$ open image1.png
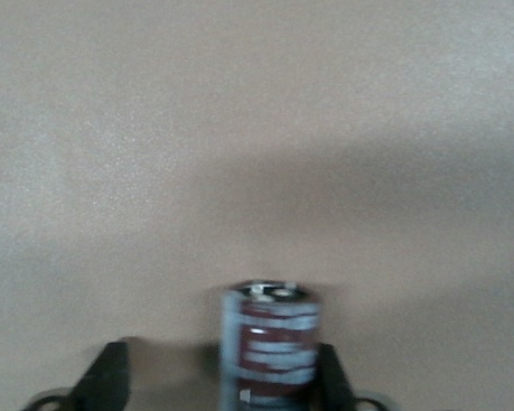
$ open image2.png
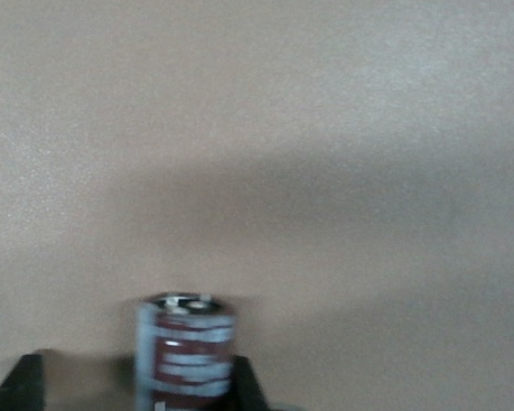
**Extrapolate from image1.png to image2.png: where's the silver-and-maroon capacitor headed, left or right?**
left

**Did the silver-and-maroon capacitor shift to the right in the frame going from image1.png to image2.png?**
no

